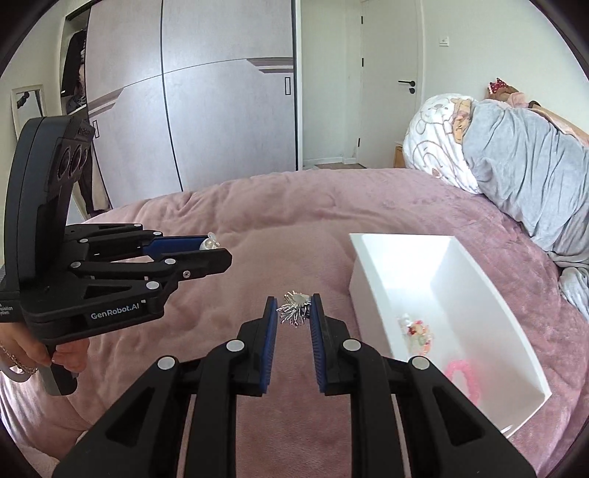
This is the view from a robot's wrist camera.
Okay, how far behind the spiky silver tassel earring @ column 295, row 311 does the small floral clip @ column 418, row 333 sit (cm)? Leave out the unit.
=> 14.1
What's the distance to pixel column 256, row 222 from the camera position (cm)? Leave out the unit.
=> 43.4
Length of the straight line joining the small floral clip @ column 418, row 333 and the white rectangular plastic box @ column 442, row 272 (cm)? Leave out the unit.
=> 11.3
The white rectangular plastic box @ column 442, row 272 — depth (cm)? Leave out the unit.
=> 30.7
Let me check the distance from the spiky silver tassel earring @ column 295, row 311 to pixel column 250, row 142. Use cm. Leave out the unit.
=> 160.4
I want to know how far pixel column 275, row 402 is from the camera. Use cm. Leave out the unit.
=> 20.0
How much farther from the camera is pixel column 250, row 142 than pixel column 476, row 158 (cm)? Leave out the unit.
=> 96.8
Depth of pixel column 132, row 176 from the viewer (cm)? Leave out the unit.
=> 133.2
